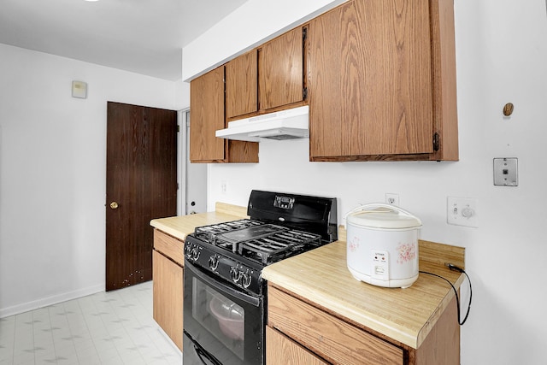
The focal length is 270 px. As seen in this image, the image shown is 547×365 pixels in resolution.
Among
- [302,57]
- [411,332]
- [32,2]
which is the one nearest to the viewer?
[411,332]

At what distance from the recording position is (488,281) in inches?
42.6

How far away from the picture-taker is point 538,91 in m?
0.97

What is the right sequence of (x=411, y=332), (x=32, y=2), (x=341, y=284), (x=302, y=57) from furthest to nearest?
(x=32, y=2) → (x=302, y=57) → (x=341, y=284) → (x=411, y=332)

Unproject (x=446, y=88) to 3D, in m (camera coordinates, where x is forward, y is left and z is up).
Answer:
(1.02, -0.65, 0.35)

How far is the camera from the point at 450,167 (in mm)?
1173

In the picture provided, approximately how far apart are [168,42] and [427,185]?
236cm

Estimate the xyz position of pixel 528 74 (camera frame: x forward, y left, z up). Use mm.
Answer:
(996, -932, 393)

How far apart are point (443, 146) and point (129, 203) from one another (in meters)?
3.07

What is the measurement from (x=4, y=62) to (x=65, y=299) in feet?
7.53

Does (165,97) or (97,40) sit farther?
(165,97)

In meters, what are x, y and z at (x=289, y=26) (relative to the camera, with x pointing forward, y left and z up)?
(1.54, -0.09, 0.88)

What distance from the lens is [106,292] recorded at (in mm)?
2957

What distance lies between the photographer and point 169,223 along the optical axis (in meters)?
2.04

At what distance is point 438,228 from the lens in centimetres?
121

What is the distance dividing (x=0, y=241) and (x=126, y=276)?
1135 millimetres

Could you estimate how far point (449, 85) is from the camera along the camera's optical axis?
1.05m

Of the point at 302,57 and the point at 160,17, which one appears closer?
the point at 302,57

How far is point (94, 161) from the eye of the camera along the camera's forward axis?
291 cm

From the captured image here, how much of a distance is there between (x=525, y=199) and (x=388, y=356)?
771 millimetres

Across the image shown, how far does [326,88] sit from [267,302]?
1.01m

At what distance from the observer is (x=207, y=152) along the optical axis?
2154mm

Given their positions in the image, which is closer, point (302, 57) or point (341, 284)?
point (341, 284)
